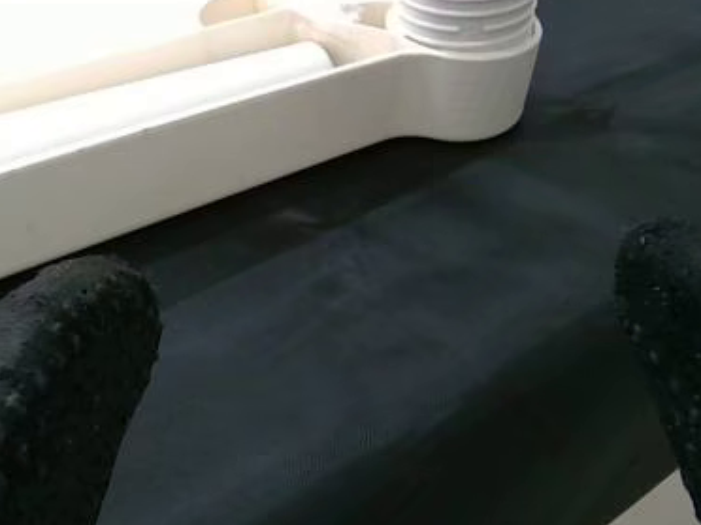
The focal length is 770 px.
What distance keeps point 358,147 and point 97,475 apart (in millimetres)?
196

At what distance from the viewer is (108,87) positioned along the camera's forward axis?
24.1 cm

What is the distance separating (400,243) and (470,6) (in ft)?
0.26

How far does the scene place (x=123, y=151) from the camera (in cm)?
21.1

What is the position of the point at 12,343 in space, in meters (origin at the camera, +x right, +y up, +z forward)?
(-0.031, -0.007, 0.071)

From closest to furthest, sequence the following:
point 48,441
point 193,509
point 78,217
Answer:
point 48,441 < point 193,509 < point 78,217

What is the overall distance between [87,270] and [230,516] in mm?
99

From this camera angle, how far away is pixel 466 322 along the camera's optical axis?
0.704 ft

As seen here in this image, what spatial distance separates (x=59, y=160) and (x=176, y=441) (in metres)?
0.08

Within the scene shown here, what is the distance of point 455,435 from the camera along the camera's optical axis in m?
0.20

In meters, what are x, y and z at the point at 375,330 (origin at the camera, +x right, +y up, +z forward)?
(0.007, -0.018, 0.211)

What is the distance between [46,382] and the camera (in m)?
0.07

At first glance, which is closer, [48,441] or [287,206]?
[48,441]

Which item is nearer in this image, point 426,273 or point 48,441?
point 48,441

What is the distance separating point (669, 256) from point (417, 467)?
0.386 feet

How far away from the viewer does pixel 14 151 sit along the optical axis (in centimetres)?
21.0

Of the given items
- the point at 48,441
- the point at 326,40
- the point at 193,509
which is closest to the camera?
the point at 48,441

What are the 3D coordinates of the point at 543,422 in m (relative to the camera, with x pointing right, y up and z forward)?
(0.052, -0.043, 0.211)

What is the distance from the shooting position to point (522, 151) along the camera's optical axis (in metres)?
0.27

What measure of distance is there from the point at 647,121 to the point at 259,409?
186mm

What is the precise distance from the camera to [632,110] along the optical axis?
0.960 feet

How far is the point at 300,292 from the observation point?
220mm

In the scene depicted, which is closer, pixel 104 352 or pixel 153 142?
pixel 104 352
